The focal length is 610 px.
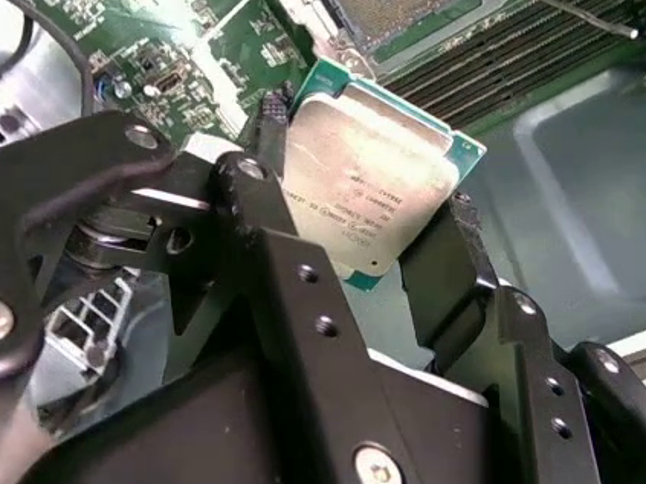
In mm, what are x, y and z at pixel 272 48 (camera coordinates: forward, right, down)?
(271, -23, -89)

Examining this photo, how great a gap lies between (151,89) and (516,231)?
172 mm

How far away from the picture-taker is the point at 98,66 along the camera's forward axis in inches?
10.89

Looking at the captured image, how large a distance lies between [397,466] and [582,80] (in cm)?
26.1

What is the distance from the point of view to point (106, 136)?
9.9cm

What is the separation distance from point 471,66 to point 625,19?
0.068m

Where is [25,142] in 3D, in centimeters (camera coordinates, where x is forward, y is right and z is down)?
(8.8, -4.4, -1.5)

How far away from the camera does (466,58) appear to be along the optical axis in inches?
10.66

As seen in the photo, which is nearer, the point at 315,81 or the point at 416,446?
the point at 416,446

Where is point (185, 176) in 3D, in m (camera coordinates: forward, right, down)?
(0.112, -0.026, -0.012)

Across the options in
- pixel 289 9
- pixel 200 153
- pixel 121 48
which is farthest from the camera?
pixel 121 48

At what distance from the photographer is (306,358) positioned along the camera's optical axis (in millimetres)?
73

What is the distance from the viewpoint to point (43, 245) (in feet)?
0.277

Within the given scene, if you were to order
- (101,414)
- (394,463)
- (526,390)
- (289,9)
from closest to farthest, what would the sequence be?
(394,463)
(526,390)
(289,9)
(101,414)

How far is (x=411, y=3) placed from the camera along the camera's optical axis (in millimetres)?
255

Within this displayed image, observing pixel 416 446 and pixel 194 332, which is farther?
pixel 194 332

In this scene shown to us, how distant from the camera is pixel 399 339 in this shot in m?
0.232

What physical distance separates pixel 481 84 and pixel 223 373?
238mm

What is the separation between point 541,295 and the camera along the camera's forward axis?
8.33 inches

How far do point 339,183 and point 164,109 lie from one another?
0.174m

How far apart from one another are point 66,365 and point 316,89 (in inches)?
8.35

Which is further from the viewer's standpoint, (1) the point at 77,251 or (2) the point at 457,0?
(2) the point at 457,0

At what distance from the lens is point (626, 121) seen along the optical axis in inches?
9.98
